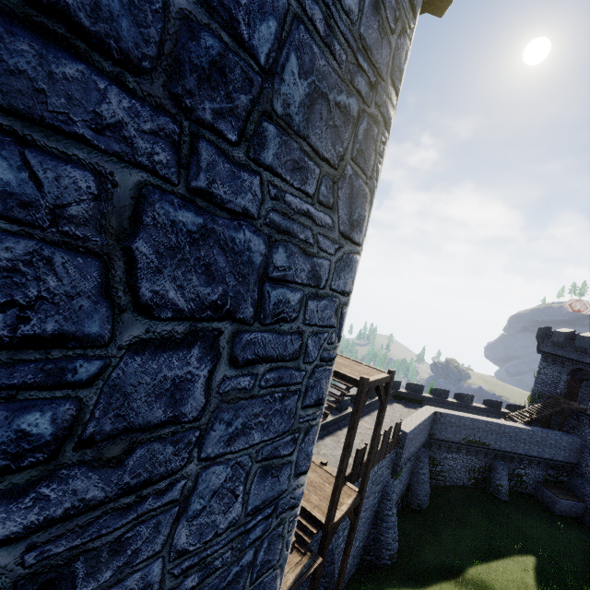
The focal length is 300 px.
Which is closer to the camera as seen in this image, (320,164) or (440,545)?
(320,164)

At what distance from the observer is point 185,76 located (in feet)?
5.65

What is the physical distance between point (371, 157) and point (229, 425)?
129 inches

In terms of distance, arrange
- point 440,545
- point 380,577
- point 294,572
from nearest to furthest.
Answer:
1. point 294,572
2. point 380,577
3. point 440,545

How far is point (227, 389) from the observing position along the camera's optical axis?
8.15 feet

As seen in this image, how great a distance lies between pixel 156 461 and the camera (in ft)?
6.88

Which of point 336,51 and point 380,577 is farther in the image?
point 380,577

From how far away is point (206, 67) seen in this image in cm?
180

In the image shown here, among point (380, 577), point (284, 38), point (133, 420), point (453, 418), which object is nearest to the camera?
point (133, 420)

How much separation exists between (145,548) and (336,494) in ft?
36.2

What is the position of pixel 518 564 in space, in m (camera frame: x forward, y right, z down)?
(20.53, 15.56, 18.77)

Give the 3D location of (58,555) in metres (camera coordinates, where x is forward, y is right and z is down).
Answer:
(1.72, -1.38, 1.52)

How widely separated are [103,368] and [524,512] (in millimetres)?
38227

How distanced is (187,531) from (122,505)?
802 millimetres

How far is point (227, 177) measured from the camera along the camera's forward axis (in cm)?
207

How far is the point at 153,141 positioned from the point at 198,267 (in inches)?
31.0

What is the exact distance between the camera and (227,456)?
8.70ft

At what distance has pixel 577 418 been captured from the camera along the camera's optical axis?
30.5 m

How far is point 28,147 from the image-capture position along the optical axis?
4.21 ft

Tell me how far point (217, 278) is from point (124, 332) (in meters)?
0.70

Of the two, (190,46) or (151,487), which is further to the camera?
(151,487)

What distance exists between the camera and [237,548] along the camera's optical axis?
10.0 feet

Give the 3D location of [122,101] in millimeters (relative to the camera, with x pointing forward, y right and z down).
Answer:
(1512, -886, -990)
